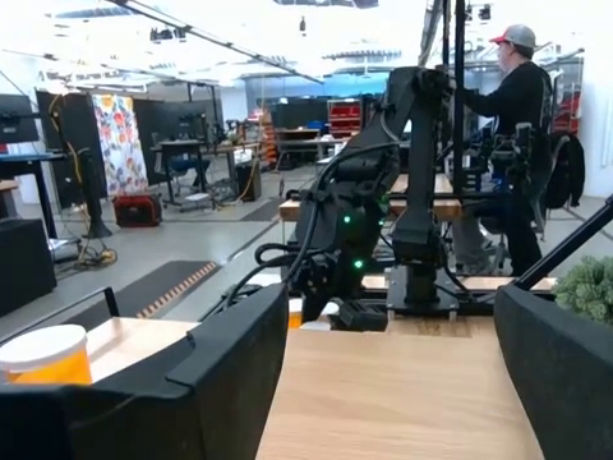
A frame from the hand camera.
lateral/vertical alignment correction for the white cap at pixel x=46, y=345
[centimetres] Answer in a sentence.
The gripper is lined up with the white cap at pixel x=46, y=345 once it moves 20.6 centimeters left and 9.6 centimeters down.
Would a 9.1 centimeters advance of the TCP along its approach vector fall short of the white cap at pixel x=46, y=345?
yes
